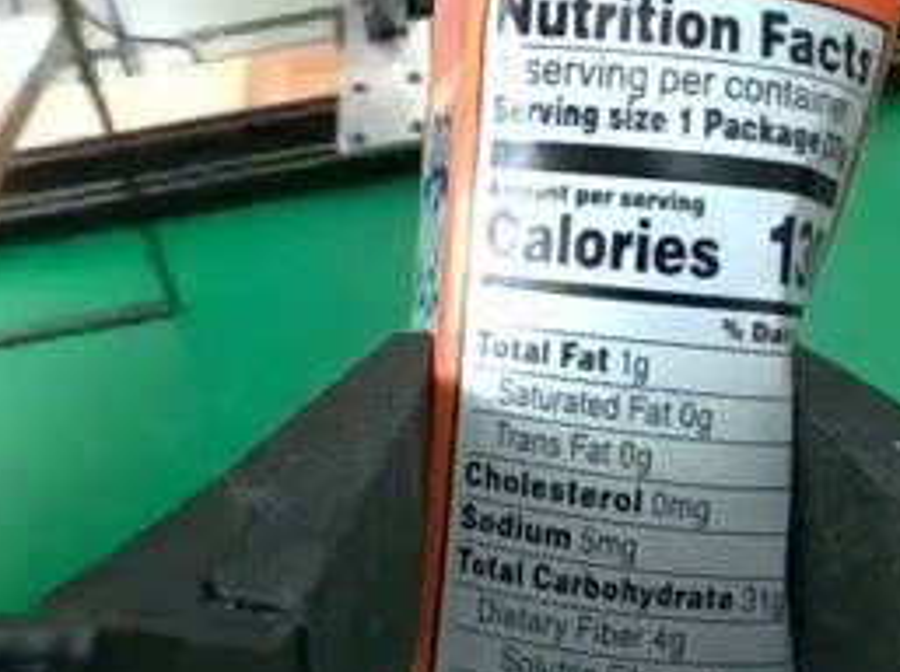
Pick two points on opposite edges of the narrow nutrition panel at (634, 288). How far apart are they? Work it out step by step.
Physical size: about 3.1 cm
Edge pixels: (425, 271), (802, 302)
Size in the image = sqrt((802 - 425)^2 + (302 - 271)^2) = 378 px
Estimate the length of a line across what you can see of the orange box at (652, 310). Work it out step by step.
Physical size: about 3.0 cm
Edge pixels: (433, 289), (799, 324)
Size in the image = sqrt((799 - 433)^2 + (324 - 289)^2) = 368 px
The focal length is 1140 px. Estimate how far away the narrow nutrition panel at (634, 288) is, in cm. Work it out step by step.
Depth = focal length * physical size / size in the image = 1140 * 3.1 / 378 = 9.3 cm
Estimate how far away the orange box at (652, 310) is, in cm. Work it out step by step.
Depth = focal length * physical size / size in the image = 1140 * 3.0 / 368 = 9.3 cm
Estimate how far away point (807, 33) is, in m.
0.092
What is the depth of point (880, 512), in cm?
7.5
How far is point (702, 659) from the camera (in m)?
0.090
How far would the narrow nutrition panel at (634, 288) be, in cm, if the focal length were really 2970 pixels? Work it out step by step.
Depth = focal length * physical size / size in the image = 2970 * 3.1 / 378 = 24.4 cm
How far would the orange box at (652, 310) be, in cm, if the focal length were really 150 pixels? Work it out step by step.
Depth = focal length * physical size / size in the image = 150 * 3.0 / 368 = 1.2 cm
